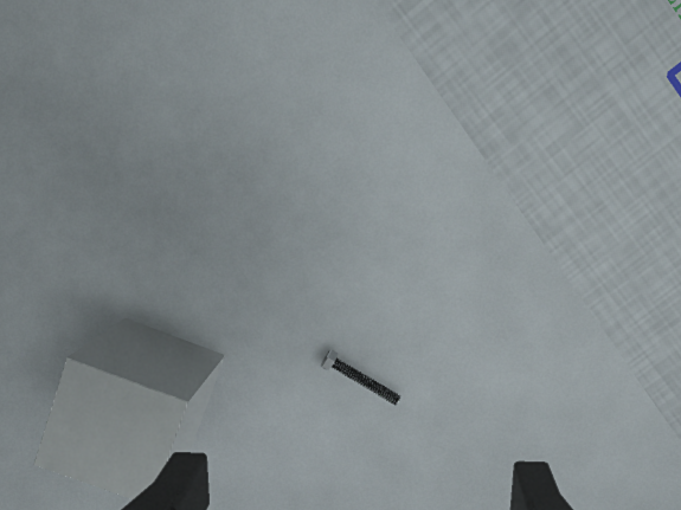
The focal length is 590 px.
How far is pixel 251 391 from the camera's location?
25.3cm

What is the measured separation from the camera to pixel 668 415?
0.238m

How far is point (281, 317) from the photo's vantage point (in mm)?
245

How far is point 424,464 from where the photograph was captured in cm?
25.2

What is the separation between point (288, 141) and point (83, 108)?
0.079 metres

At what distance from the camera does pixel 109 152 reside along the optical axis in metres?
0.238

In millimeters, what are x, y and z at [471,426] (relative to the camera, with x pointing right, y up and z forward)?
(56, -73, 247)

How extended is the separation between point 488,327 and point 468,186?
0.193ft

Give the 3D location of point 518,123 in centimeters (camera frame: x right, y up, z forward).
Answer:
(6.9, 5.1, 22.0)

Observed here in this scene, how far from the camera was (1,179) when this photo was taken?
245 mm

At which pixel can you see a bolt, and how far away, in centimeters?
(359, 378), 24.1 centimeters

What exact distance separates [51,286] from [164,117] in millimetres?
84

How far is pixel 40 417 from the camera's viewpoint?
0.871ft

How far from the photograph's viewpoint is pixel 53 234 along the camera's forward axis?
0.812 feet
